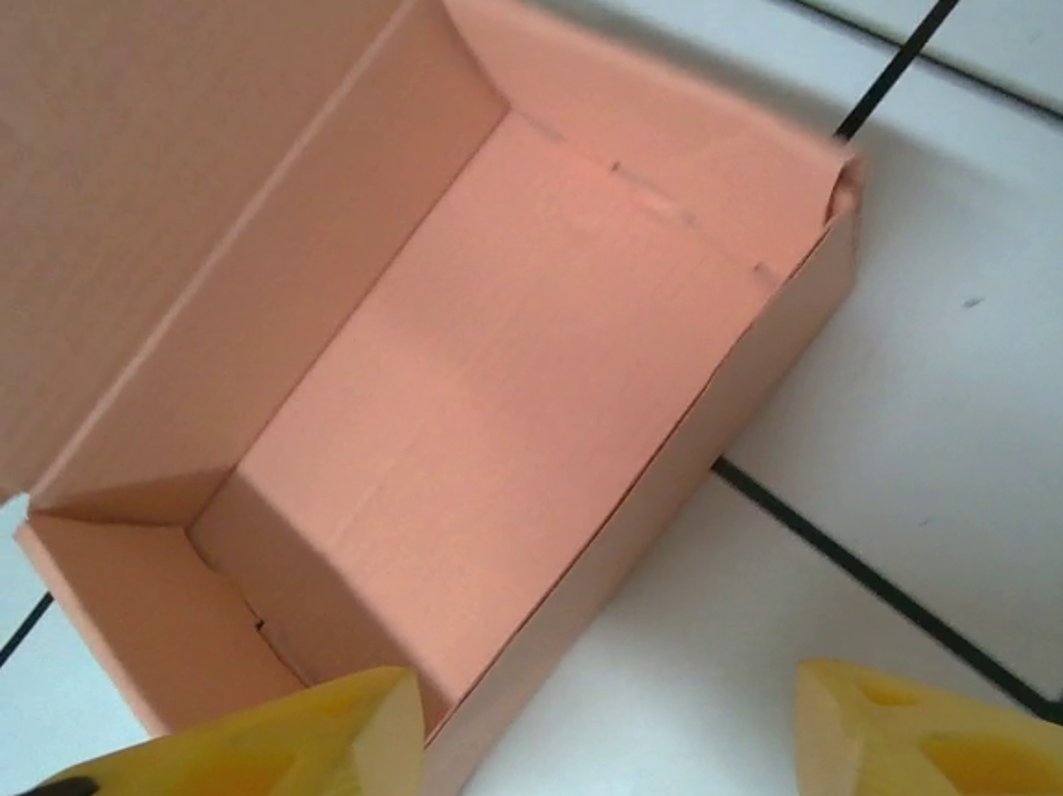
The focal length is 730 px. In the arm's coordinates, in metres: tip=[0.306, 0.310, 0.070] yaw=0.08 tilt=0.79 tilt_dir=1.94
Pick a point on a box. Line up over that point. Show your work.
Box: at (402, 288)
Going straight down, the gripper lands at: (684, 680)
Offset right in the picture: about -0.068 m
Offset up in the picture: about 0.096 m
Picture right, in the arm's axes = (cos(yaw), sin(yaw)) = (cos(0.08), sin(0.08)) = (0.997, 0.080)
Picture up, in the arm's axes = (-sin(yaw), cos(yaw)) = (-0.080, 0.997)
Move = offset right * picture right + offset up * picture up = -0.068 * (0.997, 0.080) + 0.096 * (-0.080, 0.997) = (-0.075, 0.090) m
Goal = tip + move = (0.306, 0.310) + (-0.075, 0.090) = (0.231, 0.400) m
Length of the move = sqrt((-0.075)^2 + 0.090^2) = 0.117 m
Lined up before the move (within 0.02 m)? 0.117 >= 0.02, so no
